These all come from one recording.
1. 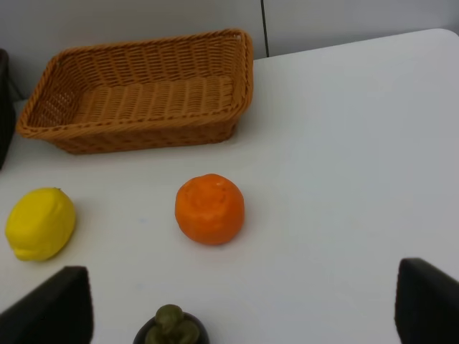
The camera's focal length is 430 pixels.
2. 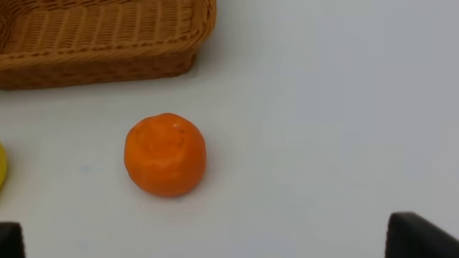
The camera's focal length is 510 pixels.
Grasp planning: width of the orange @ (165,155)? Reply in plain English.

To grasp the orange @ (165,155), the gripper must open about 7.0 cm.

